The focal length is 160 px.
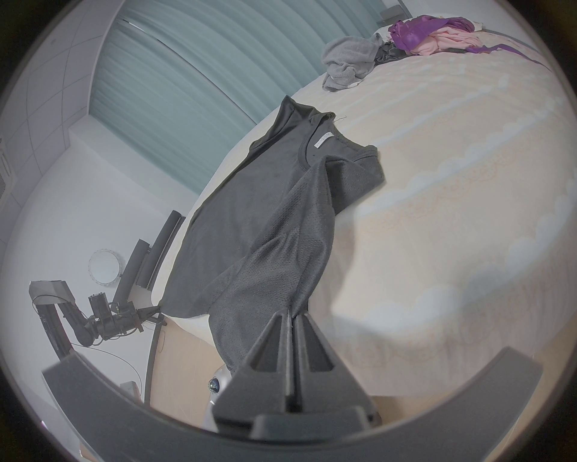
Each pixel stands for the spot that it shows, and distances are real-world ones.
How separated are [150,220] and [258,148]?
238.3 cm

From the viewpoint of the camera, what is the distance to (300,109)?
292 mm

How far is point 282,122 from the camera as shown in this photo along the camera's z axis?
324 mm

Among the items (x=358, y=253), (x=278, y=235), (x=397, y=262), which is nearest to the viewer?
(x=397, y=262)

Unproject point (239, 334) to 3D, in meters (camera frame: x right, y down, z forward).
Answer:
(-0.042, 0.089, 0.116)

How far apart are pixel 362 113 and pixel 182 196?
2738mm

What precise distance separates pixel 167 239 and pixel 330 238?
2483mm

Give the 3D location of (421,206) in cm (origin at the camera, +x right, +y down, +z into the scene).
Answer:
(8.7, -1.6, 8.2)

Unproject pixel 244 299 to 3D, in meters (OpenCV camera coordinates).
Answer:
(-0.039, 0.061, 0.130)

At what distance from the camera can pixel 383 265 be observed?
0.269 feet

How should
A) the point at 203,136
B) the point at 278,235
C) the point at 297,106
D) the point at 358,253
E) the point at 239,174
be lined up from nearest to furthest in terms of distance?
the point at 358,253, the point at 278,235, the point at 297,106, the point at 239,174, the point at 203,136

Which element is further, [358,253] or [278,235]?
[278,235]

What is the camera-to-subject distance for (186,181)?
2.191 metres

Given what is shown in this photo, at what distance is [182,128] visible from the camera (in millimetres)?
1458

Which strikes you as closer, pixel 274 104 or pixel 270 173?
pixel 270 173

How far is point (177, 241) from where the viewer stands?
2.319 feet

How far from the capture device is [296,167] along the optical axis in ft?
0.686

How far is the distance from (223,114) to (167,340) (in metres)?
2.628

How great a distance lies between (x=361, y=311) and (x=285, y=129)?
38.9 cm

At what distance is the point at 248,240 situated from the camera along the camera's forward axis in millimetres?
196

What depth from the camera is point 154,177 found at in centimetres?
182.9

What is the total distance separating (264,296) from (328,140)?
20.9cm

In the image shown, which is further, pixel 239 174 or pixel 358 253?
pixel 239 174
